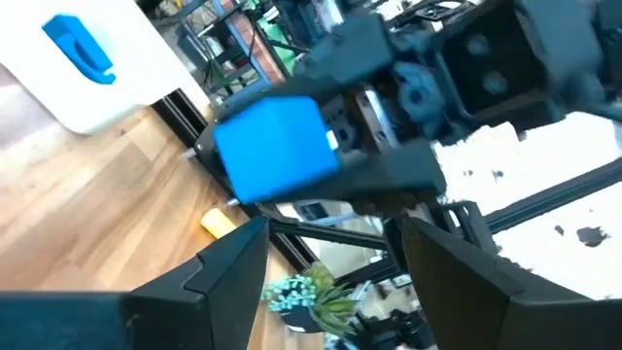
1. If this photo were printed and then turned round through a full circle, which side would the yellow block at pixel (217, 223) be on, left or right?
left
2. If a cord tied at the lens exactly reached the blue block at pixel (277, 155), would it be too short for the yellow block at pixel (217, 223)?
yes
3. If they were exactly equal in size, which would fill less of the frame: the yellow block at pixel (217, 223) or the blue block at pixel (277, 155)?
the yellow block
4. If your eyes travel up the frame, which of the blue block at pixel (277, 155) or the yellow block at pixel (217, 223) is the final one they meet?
the blue block
